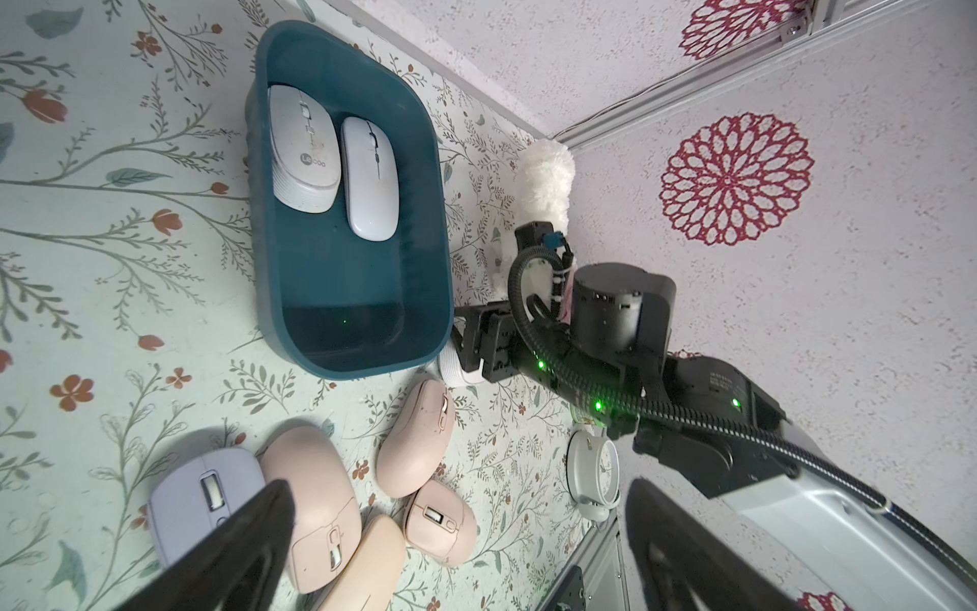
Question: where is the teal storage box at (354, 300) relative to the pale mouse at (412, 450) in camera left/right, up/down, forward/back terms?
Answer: 5.4 cm left, 12.9 cm up, 0.4 cm forward

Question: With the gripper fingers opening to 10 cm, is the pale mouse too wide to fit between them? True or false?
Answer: false

